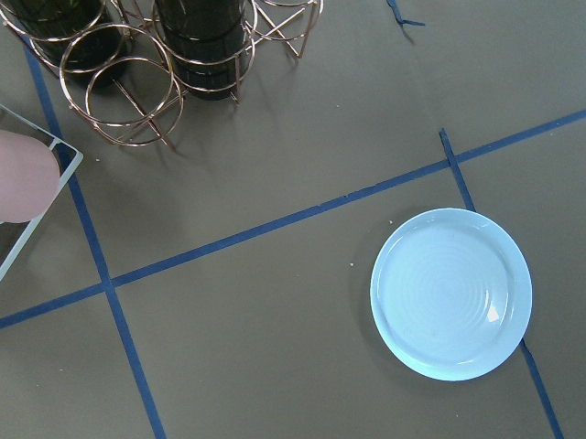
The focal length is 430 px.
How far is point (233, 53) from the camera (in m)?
0.374
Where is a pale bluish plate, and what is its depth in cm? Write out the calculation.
Position in the image: (450, 283)
Edge pixels: (451, 208), (451, 380)
Size in pixels = 380 - 208 = 172 px
Actual size ~ 18.5 cm
Distance from the camera = focal length * actual size / size in pixels = 430 * 18.5 / 172 = 46.2 cm
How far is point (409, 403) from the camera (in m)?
0.457
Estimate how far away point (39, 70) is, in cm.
43.9
